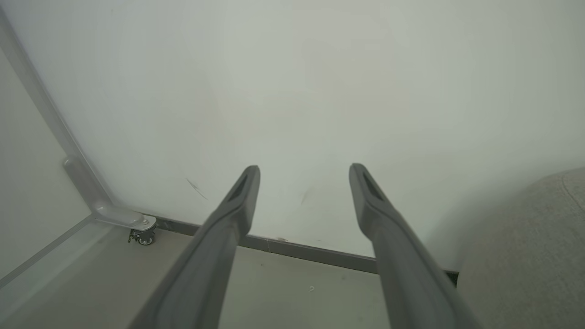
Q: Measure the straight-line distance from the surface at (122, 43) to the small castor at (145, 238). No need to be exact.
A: 473 millimetres
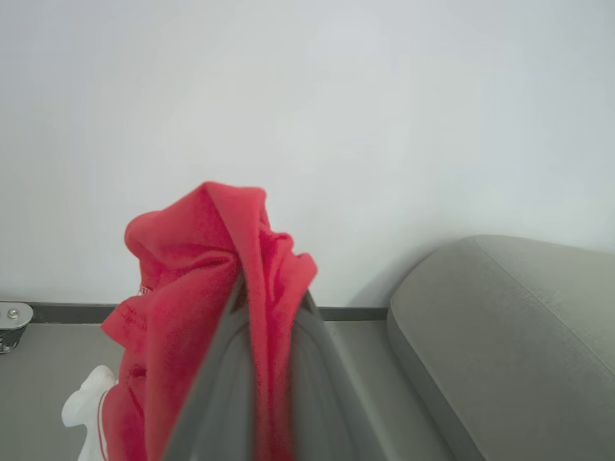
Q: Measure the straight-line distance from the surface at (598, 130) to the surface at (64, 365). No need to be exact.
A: 1030 millimetres
